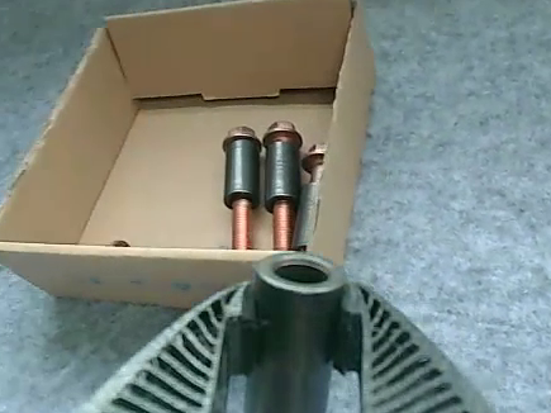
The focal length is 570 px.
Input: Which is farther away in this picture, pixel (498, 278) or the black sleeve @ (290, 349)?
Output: Pixel (498, 278)
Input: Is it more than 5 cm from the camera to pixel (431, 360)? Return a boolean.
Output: True
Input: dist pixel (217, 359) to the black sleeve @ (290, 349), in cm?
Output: Around 1.8 cm
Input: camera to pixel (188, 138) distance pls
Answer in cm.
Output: Around 33.7 cm
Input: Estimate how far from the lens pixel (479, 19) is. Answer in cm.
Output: Around 31.5 cm
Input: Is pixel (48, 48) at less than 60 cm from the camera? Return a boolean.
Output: True
